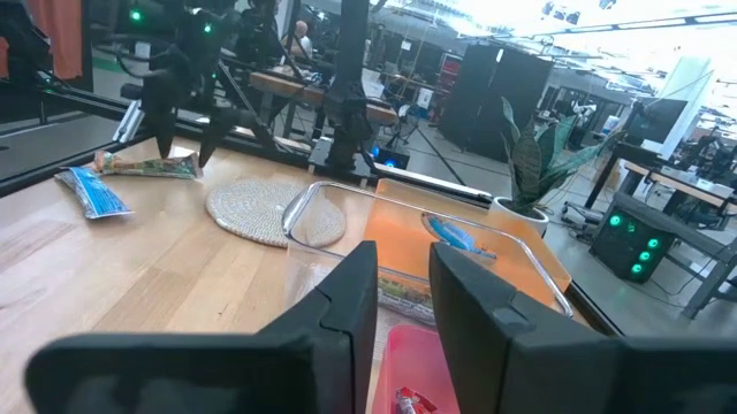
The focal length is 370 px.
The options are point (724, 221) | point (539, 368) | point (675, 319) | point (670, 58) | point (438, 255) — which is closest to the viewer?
point (539, 368)

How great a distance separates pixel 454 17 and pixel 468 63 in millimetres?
577

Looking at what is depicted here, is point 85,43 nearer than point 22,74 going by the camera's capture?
No

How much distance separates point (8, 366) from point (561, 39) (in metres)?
5.431

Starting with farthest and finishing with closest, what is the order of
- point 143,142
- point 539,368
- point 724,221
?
point 724,221, point 143,142, point 539,368

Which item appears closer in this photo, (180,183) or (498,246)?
(498,246)

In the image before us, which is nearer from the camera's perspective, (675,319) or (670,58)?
(675,319)

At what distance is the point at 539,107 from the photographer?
465.6 cm

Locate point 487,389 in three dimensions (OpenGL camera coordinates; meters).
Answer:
(0.023, -0.035, -0.070)

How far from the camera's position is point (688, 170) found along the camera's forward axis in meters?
3.080

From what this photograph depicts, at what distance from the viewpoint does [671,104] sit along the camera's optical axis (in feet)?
10.983

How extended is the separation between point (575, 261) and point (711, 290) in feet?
2.611

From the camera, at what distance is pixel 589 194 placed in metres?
4.057

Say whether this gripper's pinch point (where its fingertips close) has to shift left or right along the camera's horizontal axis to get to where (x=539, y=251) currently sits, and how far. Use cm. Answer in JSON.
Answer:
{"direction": "right", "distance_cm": 22.1}

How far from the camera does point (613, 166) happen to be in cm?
366.2

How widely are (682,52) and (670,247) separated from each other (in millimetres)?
2350

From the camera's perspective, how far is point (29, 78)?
0.661m

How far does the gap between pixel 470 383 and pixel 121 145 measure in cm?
67.4

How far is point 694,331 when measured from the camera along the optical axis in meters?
2.282

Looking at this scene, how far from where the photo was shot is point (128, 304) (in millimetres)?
295

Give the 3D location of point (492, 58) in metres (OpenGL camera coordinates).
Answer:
(1.572, 1.867, -4.655)

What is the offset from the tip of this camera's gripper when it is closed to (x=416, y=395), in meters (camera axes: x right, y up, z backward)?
(0.022, -0.111, -0.142)

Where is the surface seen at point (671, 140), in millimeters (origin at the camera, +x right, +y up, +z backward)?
(2760, 588, -3322)

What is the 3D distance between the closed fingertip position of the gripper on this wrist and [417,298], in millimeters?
280

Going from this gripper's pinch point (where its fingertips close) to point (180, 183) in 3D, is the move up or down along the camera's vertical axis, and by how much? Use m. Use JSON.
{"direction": "up", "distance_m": 0.050}

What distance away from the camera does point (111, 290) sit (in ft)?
0.993

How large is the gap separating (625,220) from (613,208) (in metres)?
0.187
